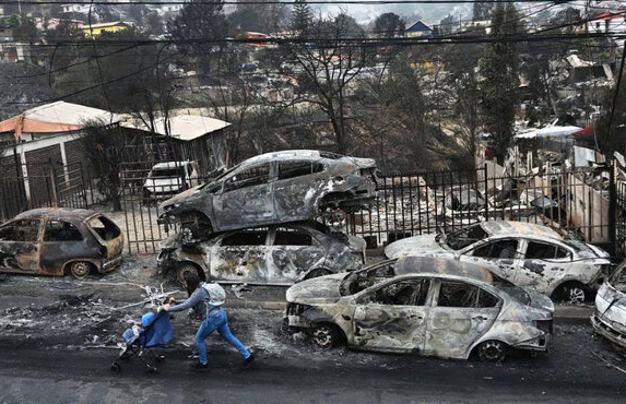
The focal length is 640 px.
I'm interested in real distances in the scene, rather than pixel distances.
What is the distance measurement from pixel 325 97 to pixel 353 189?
1946 centimetres

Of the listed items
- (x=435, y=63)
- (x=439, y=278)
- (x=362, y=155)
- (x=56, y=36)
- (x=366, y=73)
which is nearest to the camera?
(x=439, y=278)

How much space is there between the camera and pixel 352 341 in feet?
28.8

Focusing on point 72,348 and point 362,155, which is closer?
point 72,348

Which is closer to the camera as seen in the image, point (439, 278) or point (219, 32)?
point (439, 278)

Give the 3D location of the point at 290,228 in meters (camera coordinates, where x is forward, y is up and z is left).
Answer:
(11.81, -0.50, 0.43)

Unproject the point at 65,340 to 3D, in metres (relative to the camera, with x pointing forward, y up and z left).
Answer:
(9.35, -2.03, 3.64)

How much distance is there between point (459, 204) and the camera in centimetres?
1712

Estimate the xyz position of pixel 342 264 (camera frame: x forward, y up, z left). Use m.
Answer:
(11.49, -1.14, -0.53)

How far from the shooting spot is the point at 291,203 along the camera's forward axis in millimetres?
11853

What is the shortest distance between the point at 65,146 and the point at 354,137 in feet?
44.9

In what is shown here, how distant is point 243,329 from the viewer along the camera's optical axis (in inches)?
392

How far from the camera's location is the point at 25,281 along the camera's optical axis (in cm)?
1244

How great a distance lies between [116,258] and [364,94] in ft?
80.5

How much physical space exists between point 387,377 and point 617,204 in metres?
8.06

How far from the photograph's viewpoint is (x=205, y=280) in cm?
1199

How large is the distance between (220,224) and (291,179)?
5.28 feet

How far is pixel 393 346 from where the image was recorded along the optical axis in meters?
8.69

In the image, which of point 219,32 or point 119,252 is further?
point 219,32

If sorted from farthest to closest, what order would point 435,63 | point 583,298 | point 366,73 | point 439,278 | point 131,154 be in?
point 435,63 > point 366,73 > point 131,154 > point 583,298 > point 439,278

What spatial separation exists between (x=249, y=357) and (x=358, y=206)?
15.3ft

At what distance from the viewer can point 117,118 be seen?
2778 cm

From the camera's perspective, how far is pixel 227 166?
95.8 ft
